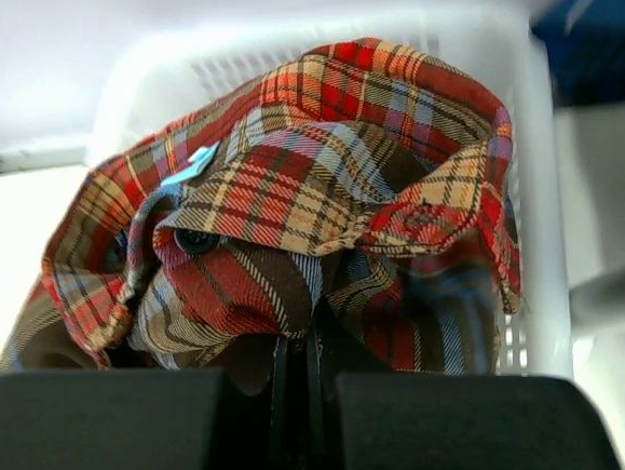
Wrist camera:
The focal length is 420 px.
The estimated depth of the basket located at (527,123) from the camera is 20.4 cm.
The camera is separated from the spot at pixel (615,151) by 28.9 cm.
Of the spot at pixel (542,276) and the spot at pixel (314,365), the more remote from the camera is the spot at pixel (542,276).
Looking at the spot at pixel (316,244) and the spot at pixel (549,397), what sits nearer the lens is the spot at pixel (549,397).
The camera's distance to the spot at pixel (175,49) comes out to 27.8 cm.
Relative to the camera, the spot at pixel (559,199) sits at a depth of 18.8 cm.
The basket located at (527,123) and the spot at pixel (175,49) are 21.9 cm apart.
